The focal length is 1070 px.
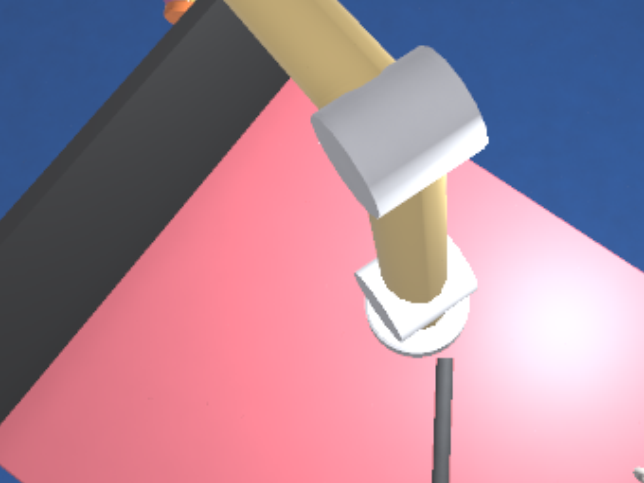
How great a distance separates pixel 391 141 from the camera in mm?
882

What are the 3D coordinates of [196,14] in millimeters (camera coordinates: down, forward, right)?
(-264, 1263, -145)

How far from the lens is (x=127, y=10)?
2.725 m

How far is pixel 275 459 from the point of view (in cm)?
140.3

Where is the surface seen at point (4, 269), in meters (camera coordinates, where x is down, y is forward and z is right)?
(0.032, 1.231, -0.351)

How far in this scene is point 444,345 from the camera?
1396mm

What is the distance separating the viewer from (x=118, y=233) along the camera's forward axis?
1412 millimetres

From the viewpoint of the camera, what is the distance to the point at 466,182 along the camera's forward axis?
1499 millimetres

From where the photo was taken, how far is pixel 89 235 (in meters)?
1.350

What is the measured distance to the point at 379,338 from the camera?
55.43 inches

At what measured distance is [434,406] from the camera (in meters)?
1.349
